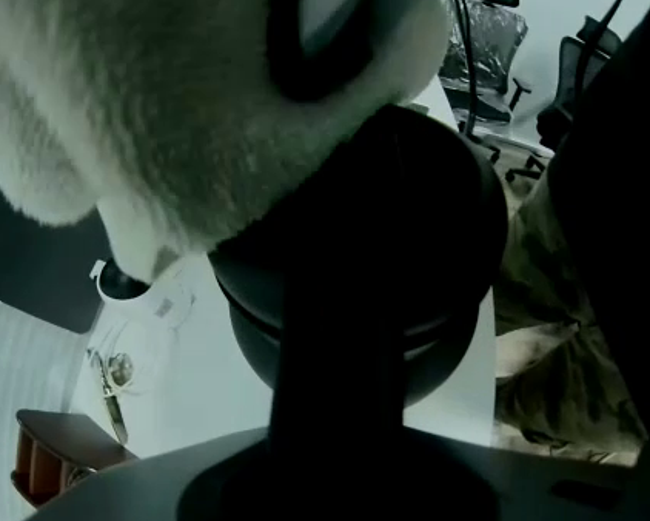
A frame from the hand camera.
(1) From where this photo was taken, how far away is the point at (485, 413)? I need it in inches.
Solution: 7.2 inches.
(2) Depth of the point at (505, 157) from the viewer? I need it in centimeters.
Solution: 152.6 centimeters.
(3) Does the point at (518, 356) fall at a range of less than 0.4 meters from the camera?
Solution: No.
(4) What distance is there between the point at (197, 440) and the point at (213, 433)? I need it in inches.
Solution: 0.9 inches.
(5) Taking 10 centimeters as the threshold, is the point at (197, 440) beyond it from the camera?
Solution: Yes.
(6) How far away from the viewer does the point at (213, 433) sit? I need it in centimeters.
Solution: 19.9 centimeters.
